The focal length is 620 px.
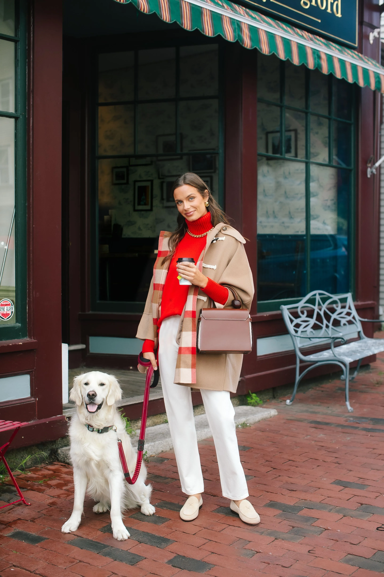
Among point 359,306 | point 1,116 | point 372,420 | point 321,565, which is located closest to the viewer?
point 321,565

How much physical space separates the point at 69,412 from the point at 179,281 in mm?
1933

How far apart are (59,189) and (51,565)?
8.67 ft

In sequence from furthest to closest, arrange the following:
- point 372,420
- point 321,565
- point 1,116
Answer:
point 372,420 > point 1,116 > point 321,565

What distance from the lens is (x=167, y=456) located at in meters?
4.95

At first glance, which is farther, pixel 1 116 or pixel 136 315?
pixel 136 315

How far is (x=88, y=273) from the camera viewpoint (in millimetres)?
6934

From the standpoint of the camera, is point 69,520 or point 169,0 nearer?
point 69,520

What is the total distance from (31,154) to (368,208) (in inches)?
209

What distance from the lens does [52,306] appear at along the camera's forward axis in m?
4.60

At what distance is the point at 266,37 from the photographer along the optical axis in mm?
5797

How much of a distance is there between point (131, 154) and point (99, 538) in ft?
14.9

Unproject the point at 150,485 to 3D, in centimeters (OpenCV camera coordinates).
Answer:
(-27, 127, 401)

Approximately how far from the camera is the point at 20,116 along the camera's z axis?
446 centimetres

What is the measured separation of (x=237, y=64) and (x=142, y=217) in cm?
196

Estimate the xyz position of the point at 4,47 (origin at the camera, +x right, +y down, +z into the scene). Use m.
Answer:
(-1.34, -1.72, 4.43)

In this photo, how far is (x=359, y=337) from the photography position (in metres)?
7.95

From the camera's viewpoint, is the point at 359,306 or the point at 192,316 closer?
the point at 192,316

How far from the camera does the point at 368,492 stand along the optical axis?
414cm

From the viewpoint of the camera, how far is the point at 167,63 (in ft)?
22.2

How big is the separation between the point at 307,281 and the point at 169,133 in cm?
242

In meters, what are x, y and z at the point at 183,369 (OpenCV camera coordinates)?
(-0.05, 0.46, 3.53)

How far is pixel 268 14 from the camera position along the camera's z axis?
20.9 ft
